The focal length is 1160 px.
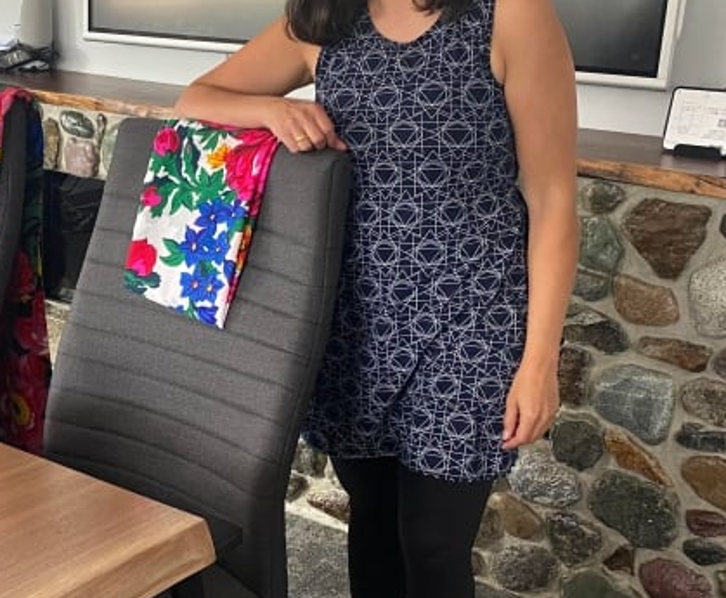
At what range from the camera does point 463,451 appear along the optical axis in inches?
67.5

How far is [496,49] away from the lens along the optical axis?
1.58 metres

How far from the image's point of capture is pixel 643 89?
2.49m

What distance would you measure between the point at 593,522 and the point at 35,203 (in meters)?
1.34

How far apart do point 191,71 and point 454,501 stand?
1761mm

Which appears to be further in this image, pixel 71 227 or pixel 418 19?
pixel 71 227

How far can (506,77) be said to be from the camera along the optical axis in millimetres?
1589

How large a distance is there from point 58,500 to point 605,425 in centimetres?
143

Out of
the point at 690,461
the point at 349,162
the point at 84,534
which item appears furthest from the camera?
the point at 690,461

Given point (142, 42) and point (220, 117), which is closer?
point (220, 117)

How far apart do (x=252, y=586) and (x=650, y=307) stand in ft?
3.60

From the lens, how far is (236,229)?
5.12 ft

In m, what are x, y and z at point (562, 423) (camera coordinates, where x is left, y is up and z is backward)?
(-0.41, -0.26, -2.47)

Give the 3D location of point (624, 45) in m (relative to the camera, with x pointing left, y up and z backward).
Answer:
(-0.53, 0.52, -2.44)

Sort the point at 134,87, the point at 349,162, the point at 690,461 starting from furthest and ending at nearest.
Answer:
1. the point at 134,87
2. the point at 690,461
3. the point at 349,162

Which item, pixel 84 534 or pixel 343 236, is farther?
pixel 343 236

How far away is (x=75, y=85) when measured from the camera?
302cm

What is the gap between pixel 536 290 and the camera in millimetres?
1654

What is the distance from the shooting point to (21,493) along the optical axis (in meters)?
1.29

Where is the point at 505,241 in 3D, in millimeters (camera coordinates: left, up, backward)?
(-200, 82, -1674)

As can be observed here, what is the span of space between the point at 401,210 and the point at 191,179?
301mm

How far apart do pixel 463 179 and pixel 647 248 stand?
78 centimetres

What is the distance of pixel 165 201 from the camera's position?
5.42 ft
